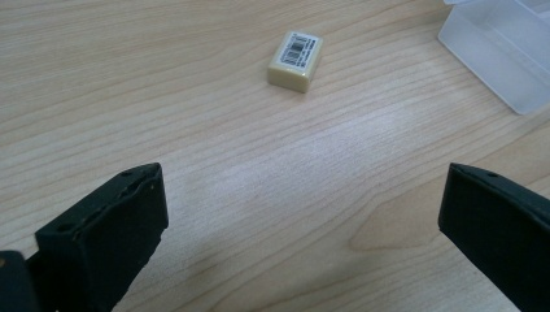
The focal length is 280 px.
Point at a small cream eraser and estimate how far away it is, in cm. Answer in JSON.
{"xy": [292, 65], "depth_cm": 14.6}
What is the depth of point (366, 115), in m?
0.149
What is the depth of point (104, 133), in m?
0.139
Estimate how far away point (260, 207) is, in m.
0.124
